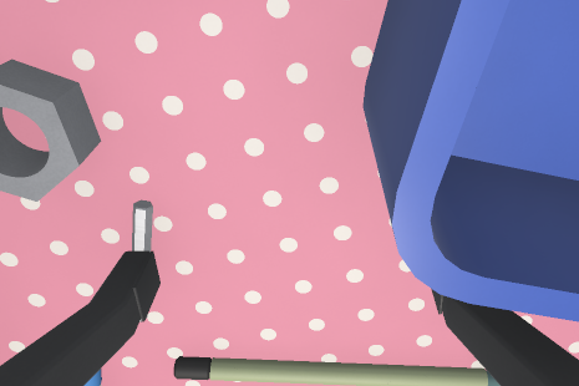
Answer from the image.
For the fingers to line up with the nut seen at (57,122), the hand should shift 60 mm left.
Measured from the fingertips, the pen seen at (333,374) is 55 mm away.
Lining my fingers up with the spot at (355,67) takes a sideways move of 19 mm right.
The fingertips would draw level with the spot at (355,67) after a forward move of 6 mm.
